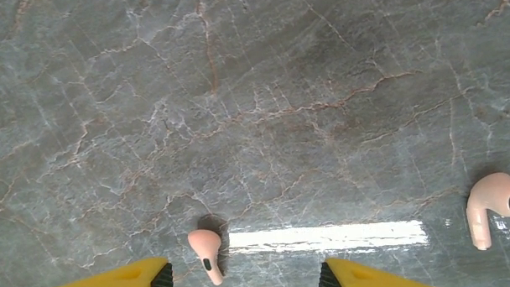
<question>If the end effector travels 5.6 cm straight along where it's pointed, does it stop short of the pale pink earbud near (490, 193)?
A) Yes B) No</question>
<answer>B</answer>
